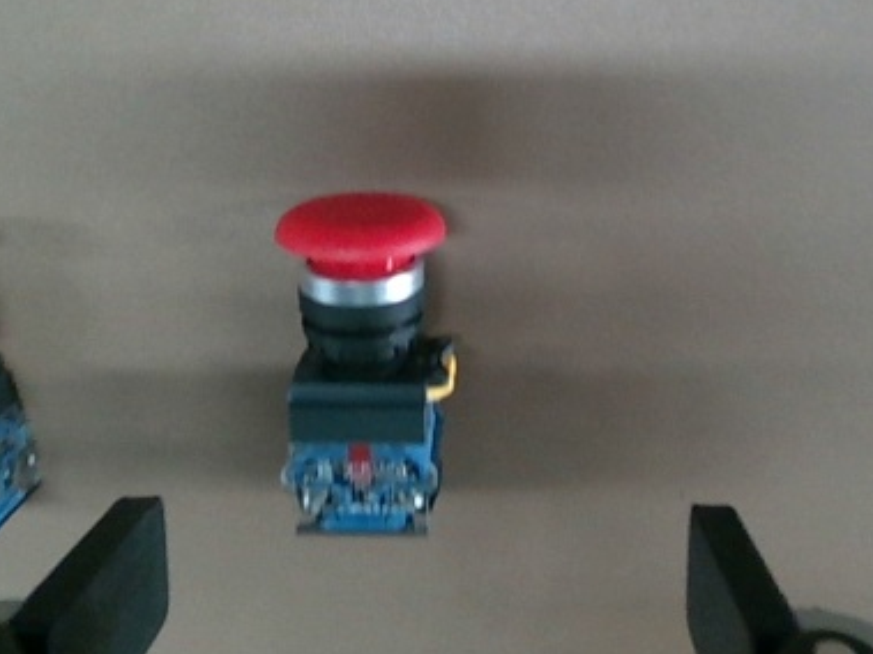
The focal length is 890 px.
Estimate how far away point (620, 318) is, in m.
0.232
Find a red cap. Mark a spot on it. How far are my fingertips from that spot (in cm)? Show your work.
Where the fingertips would meet: at (435, 526), depth ≈ 16.4 cm
Red cap: at (358, 233), depth ≈ 20.2 cm
Forward = object depth - fingertip depth = 20.2 - 16.4 = 3.8 cm
Right of the fingertips ≈ -2.0 cm
Down from the fingertips ≈ -5.3 cm
Distance = √(forward² + right² + down²) = √(3.8² + (-2.0)² + (-5.3)²) = 6.8 cm
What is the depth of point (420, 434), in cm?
20.7
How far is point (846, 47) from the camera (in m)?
0.216
